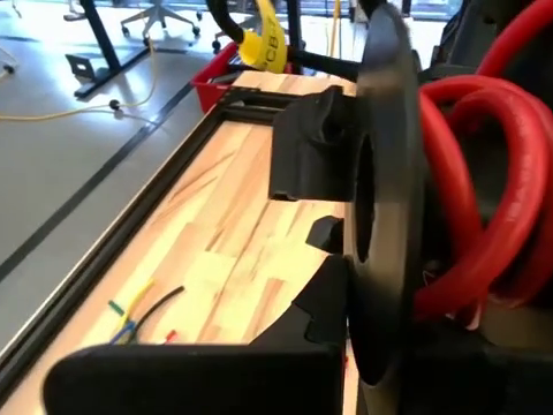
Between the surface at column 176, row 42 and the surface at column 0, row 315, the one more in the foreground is the surface at column 0, row 315.
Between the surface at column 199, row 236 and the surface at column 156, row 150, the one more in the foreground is the surface at column 199, row 236.
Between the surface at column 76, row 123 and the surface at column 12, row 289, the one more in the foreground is the surface at column 12, row 289.
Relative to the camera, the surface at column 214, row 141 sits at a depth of 0.61 m.
